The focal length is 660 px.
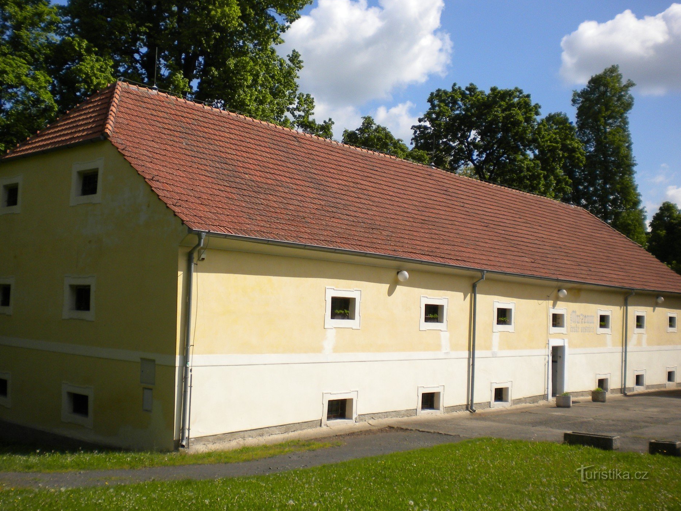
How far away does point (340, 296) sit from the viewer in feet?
49.0

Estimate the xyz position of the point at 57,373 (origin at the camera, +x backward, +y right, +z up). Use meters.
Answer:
(-14.77, -6.36, -2.65)

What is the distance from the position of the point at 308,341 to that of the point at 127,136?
5.91m

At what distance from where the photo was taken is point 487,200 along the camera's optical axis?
78.3 ft

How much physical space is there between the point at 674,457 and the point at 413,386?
21.1ft

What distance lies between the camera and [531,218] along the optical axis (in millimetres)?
24952

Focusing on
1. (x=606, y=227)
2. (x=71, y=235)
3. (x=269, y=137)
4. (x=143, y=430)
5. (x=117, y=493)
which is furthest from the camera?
(x=606, y=227)

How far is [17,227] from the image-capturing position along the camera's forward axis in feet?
54.2

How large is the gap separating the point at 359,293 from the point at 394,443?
359 centimetres

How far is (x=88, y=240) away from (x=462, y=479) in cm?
957

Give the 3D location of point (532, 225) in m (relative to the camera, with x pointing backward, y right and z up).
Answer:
(-24.28, 7.03, 1.10)

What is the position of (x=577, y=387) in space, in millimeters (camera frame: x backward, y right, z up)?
(-22293, 7943, -4432)

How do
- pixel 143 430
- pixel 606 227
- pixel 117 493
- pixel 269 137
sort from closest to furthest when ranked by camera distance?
1. pixel 117 493
2. pixel 143 430
3. pixel 269 137
4. pixel 606 227

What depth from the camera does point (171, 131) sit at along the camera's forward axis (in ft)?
50.2

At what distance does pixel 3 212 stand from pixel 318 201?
8295 mm

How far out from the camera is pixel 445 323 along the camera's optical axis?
17501mm

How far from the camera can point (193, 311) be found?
486 inches

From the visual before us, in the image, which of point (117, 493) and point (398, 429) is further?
point (398, 429)

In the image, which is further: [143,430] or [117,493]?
[143,430]

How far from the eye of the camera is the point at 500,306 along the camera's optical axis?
19306 mm

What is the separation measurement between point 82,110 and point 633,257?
22.5 metres

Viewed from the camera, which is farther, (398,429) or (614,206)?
(614,206)

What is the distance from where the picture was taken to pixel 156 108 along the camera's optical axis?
15.8 metres
